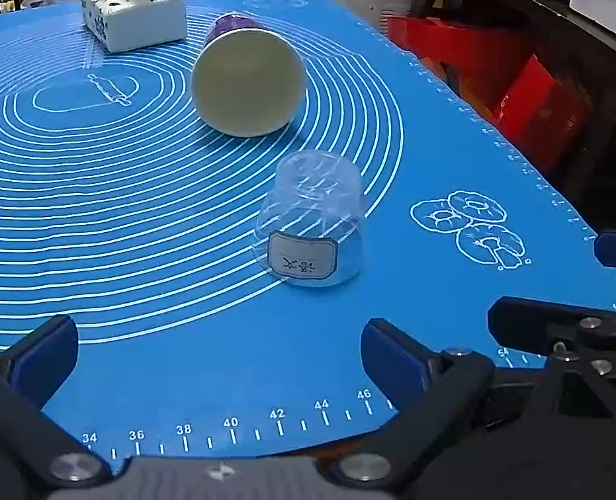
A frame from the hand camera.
**Question:** please estimate depth for the surface at [500, 160]
**Answer:** about 370 mm

**Question:** From the viewpoint of this shot, is the purple-and-white cup under 460 mm away?
**Answer:** yes

**Question:** Range to the blue mat near [22, 169]?
**Answer:** about 305 mm

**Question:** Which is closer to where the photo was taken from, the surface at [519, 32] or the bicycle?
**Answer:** no bicycle visible

**Question:** Does the surface at [241, 343] or the surface at [252, 188] sit farther from the camera?
**Answer:** the surface at [252, 188]

